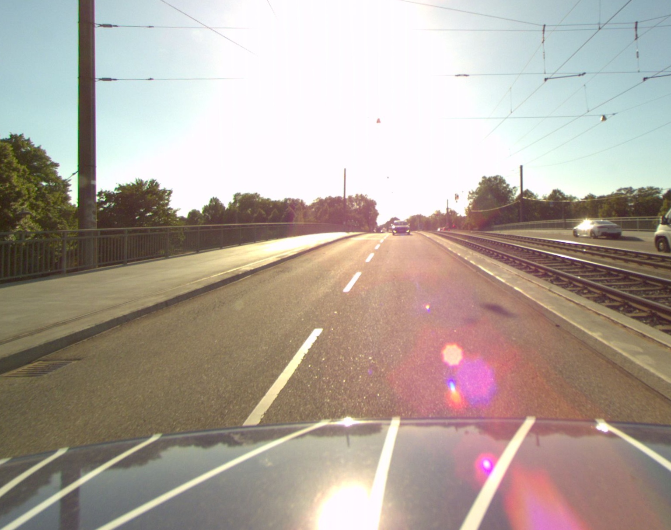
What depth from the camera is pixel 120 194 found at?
4808 centimetres

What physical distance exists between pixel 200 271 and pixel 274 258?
4043 millimetres

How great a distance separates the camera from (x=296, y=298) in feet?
29.8

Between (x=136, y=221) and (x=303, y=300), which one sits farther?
(x=136, y=221)

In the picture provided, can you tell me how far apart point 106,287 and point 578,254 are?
14.5 metres

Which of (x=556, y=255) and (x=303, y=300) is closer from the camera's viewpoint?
(x=303, y=300)

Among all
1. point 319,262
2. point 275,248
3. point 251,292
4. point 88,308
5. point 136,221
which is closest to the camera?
point 88,308

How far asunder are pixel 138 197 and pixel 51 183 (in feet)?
47.6

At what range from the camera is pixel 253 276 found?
12654 millimetres

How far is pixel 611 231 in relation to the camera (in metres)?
25.2

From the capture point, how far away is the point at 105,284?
11.1 metres

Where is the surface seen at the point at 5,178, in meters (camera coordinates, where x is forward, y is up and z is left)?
(34.52, 6.93, 24.89)

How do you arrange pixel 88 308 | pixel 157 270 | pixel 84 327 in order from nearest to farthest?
pixel 84 327 < pixel 88 308 < pixel 157 270

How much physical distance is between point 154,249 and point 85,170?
12.8 ft

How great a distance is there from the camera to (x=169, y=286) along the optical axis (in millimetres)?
10415

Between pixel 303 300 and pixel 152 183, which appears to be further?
pixel 152 183

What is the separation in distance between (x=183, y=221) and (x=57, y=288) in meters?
48.1

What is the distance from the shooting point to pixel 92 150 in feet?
43.0

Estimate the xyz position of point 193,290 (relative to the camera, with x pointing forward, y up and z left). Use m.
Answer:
(9.82, -0.52, 3.11)

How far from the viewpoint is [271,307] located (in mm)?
8349

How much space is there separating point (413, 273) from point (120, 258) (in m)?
9.53

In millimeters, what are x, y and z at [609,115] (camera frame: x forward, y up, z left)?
(21239, 9060, -16760)

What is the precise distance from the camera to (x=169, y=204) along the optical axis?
183 ft
